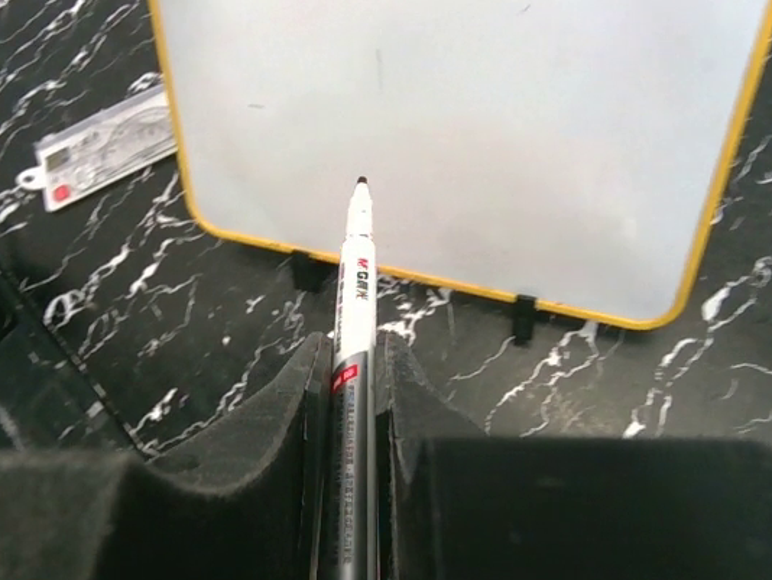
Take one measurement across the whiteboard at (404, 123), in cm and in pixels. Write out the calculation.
Actual size ≈ 34.7 cm
Endpoints: (175, 123), (742, 123)
Apparent size = 742 - 175 = 567 px
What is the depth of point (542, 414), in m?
0.404
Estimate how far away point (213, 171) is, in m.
0.446
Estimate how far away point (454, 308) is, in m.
0.443
